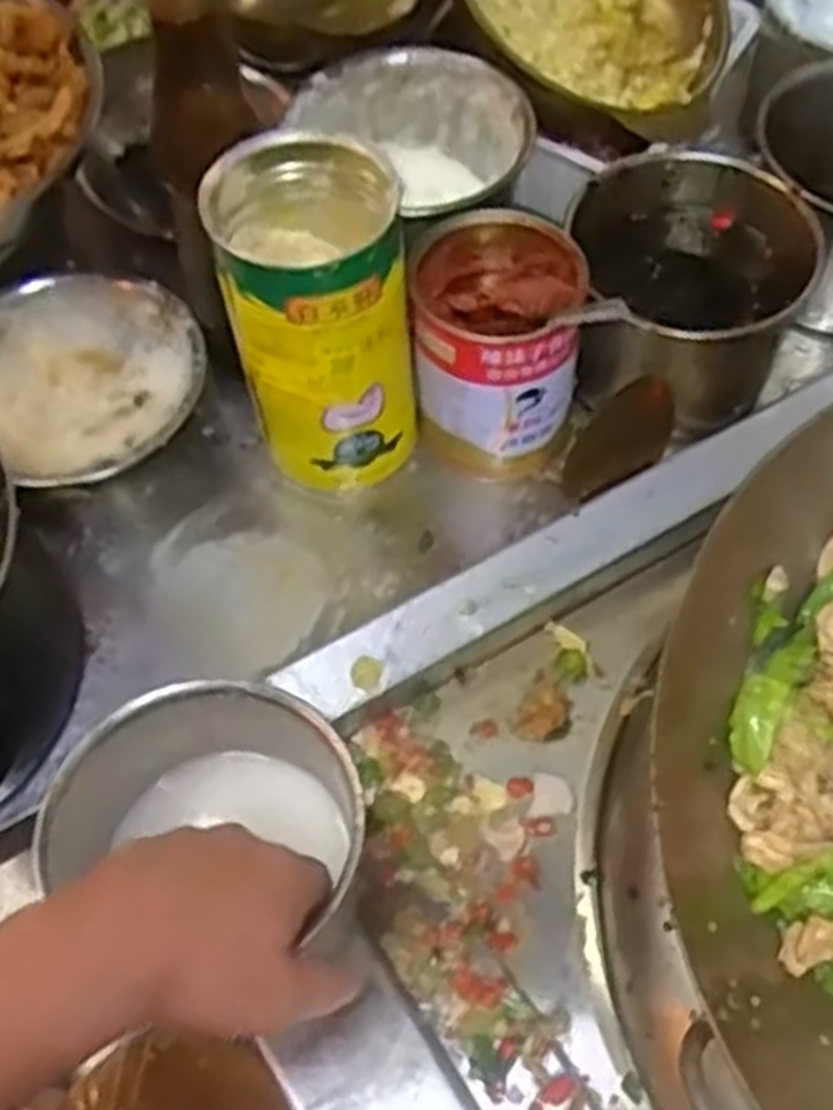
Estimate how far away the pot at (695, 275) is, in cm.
67.3
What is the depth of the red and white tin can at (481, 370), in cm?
65.4
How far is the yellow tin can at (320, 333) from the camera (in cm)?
62.4
